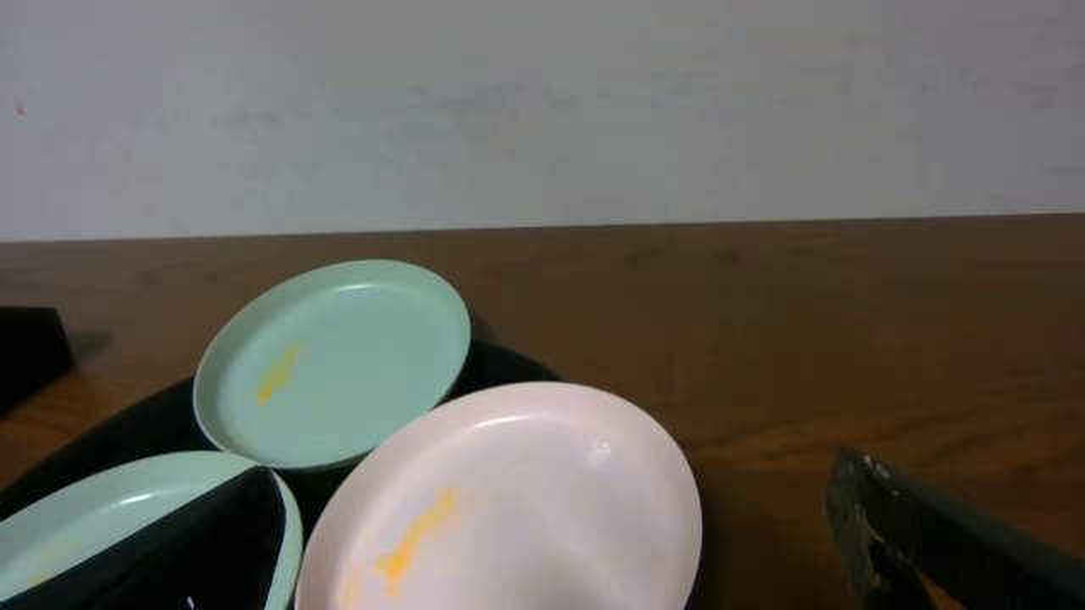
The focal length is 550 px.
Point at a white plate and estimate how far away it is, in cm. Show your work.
Position in the image: (517, 507)
Edges: (334, 496), (697, 496)
Size in pixels = 697 - 334 = 363 px
True size ≈ 17.8 cm
Depth = focal length * true size / size in pixels = 550 * 17.8 / 363 = 27.0 cm
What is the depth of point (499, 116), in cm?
55.2
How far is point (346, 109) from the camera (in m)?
0.57
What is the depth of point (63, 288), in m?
0.59
